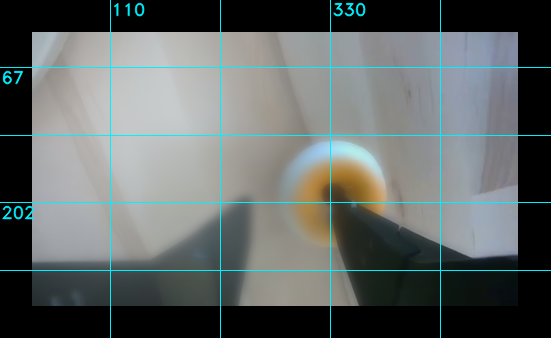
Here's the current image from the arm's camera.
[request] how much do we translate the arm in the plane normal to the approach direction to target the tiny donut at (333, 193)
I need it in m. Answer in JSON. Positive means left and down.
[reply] {"left_m": -0.017, "down_m": -0.006}
